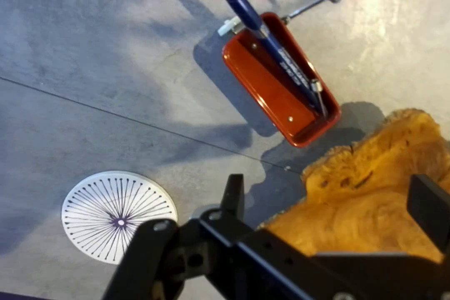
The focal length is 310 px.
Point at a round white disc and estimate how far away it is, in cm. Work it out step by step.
Pixel: (115, 199)
Endpoints: (72, 241), (155, 182)
Apparent span = √((155 − 72)² + (241 − 182)²) = 102 px
True span ≈ 10.1 cm
Distance = focal length × true span ÷ apparent span = 310 × 10.1 ÷ 102 = 30.7 cm
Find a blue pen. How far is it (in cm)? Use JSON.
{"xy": [245, 11], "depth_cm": 19.5}
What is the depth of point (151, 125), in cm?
26.8
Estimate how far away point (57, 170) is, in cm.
27.2
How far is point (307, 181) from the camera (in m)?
0.249
